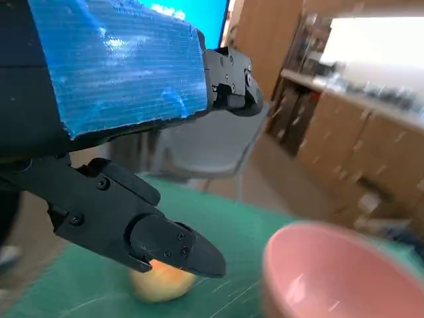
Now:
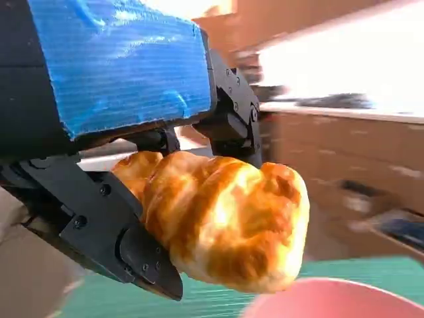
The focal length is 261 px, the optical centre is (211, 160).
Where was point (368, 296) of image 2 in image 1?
[369, 255]
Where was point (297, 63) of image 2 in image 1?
[366, 45]
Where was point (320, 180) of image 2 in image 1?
[342, 169]
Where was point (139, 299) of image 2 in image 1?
[179, 205]
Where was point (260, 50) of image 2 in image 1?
[332, 19]
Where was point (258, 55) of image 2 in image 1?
[328, 24]
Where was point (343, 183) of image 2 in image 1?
[363, 179]
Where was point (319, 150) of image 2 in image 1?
[353, 141]
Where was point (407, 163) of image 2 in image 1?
out of view
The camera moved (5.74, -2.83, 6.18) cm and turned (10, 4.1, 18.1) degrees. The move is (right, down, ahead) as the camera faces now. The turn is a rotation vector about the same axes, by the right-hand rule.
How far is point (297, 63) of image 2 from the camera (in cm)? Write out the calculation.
In image 1: (366, 45)
Lens distortion: small
Corrected for the turn = (366, 45) rotated by (-10, -4.1, -18.1) degrees = (301, 64)
Disparity in x = 301 − 297 = 4 px, too small to triangulate
Depth ≈ 215.7 cm
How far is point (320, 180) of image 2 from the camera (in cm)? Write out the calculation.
In image 1: (342, 169)
Lens distortion: small
Corrected for the turn = (342, 169) rotated by (-10, -4.1, -18.1) degrees = (324, 176)
Disparity in x = 324 − 320 = 4 px, too small to triangulate
Depth ≈ 191.1 cm
